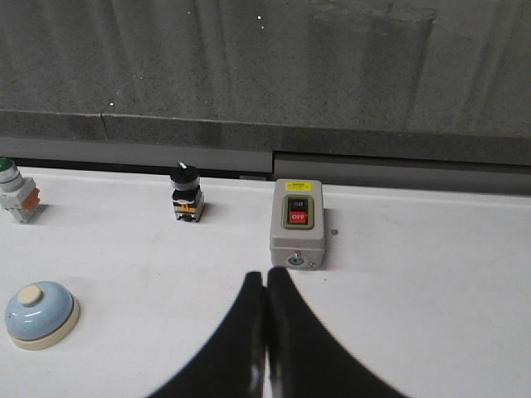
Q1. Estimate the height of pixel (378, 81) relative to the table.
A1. 9.4 cm

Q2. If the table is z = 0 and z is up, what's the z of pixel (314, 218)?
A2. 5.0 cm

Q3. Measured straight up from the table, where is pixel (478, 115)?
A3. 9.5 cm

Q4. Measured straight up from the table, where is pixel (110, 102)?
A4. 9.6 cm

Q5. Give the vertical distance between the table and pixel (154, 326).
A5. 0.0 cm

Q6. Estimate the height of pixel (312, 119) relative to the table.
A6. 9.4 cm

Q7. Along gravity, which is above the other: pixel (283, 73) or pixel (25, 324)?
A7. pixel (283, 73)

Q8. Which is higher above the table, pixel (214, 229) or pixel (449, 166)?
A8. pixel (449, 166)

